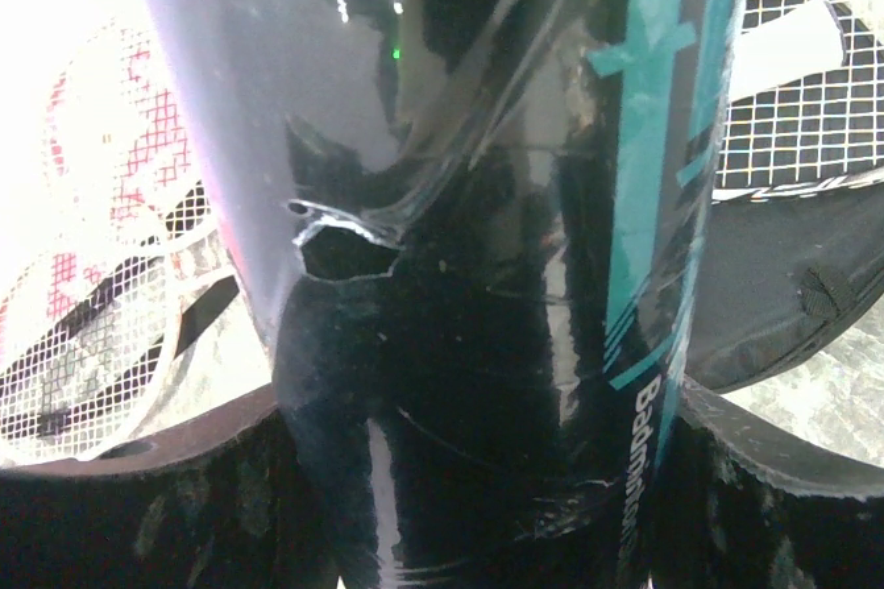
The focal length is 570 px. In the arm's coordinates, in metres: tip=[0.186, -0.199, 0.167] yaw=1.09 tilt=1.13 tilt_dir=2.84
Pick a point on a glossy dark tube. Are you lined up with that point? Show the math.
Glossy dark tube: at (453, 112)
Going straight down, the gripper lands at: (500, 348)
Offset right in the image ≈ 0.036 m (measured parallel to the ground, though from here the point appears left of the landing spot)
Offset up in the image ≈ 0.011 m
Image right, in the arm's axes = (cos(yaw), sin(yaw)) = (cos(1.09), sin(1.09)) = (0.462, 0.887)
Image up, in the arm's axes = (-sin(yaw), cos(yaw)) = (-0.887, 0.462)
Move = offset right · image right + offset up · image up = 0.036 · (0.462, 0.887) + 0.011 · (-0.887, 0.462) = (0.007, 0.037) m
Target = tip + move = (0.186, -0.199) + (0.007, 0.037) = (0.193, -0.162) m
Distance to move = √(0.007² + 0.037²) = 0.038 m
Lined up (within 0.02 m)? 0.038 ≥ 0.02, so no
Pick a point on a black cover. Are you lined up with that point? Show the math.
Black cover: at (806, 257)
Going straight down, the gripper lands at: (500, 348)
Offset right in the image ≈ 0.089 m
Offset up in the image ≈ 0.051 m
Image right, in the arm's axes = (cos(yaw), sin(yaw)) = (cos(1.09), sin(1.09)) = (0.462, 0.887)
Image up, in the arm's axes = (-sin(yaw), cos(yaw)) = (-0.887, 0.462)
Move = offset right · image right + offset up · image up = 0.089 · (0.462, 0.887) + 0.051 · (-0.887, 0.462) = (-0.004, 0.103) m
Target = tip + move = (0.186, -0.199) + (-0.004, 0.103) = (0.182, -0.096) m
Distance to move = √((-0.004)² + 0.103²) = 0.103 m
Lined up (within 0.02 m)? 0.103 ≥ 0.02, so no
